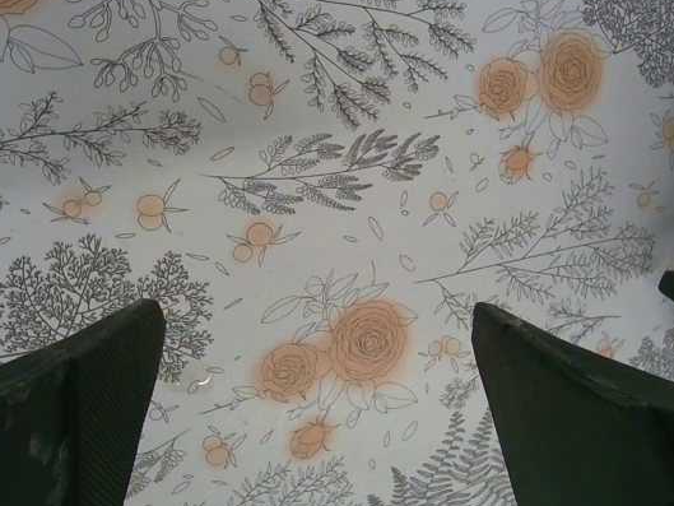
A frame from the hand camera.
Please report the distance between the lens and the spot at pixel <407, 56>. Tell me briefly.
The spot at pixel <407, 56> appears at a camera distance of 9.1 inches.
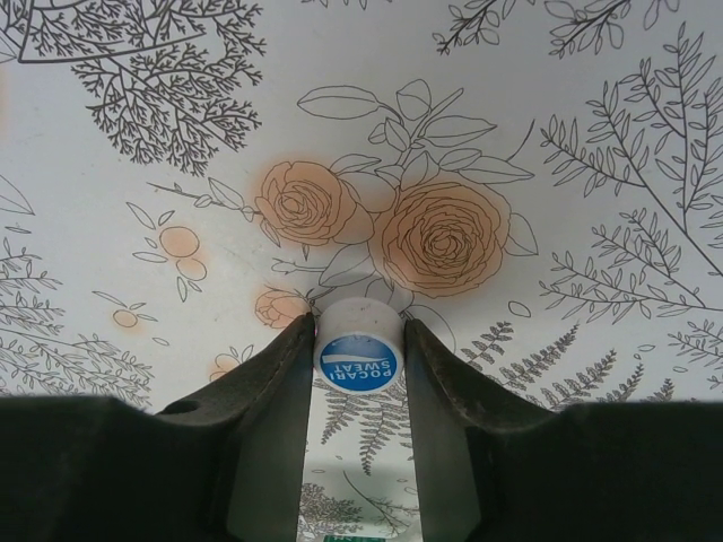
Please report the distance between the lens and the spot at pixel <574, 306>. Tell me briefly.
The spot at pixel <574, 306> appears at a camera distance of 5.5 inches.
